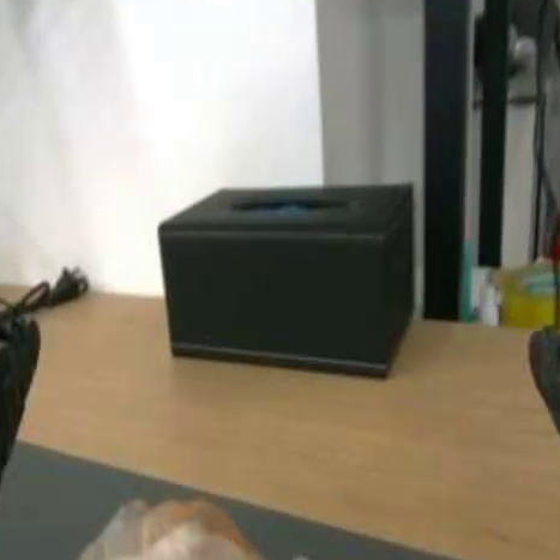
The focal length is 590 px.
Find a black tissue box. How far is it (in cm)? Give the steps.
Location: (281, 276)
Endpoints: (166, 286), (413, 280)
Span in pixels = √((413 - 166)² + (286 - 280)²) = 247 px
Actual span ≈ 22.0 cm
Depth = focal length × actual span / span in pixels = 590 × 22.0 / 247 = 52.6 cm
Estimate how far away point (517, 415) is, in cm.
40.6
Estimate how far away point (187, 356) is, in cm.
54.5
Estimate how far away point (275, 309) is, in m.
0.491
